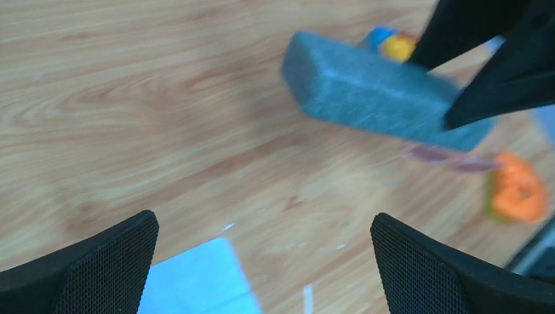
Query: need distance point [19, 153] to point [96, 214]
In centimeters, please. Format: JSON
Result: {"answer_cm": 8.0}
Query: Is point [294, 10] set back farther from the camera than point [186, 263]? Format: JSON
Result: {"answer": true}
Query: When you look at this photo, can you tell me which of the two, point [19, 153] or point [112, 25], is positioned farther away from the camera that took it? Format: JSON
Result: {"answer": "point [112, 25]"}
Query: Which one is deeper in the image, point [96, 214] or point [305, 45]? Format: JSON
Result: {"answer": "point [96, 214]"}
